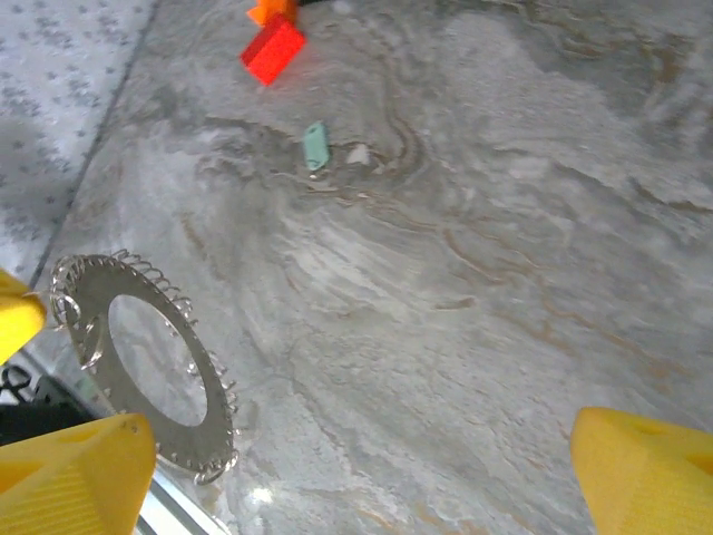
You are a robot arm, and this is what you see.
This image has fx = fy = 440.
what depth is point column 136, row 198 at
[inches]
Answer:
Roughly 21.0 inches.
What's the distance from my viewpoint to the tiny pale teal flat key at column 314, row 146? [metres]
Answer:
Roughly 0.366 metres.
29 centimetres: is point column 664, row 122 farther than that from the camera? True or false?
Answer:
False.
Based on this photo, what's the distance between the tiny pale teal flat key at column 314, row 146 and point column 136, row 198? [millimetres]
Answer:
Roughly 290 millimetres.
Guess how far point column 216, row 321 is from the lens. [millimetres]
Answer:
Roughly 376 millimetres.
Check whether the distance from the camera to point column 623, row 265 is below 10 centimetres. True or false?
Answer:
False.
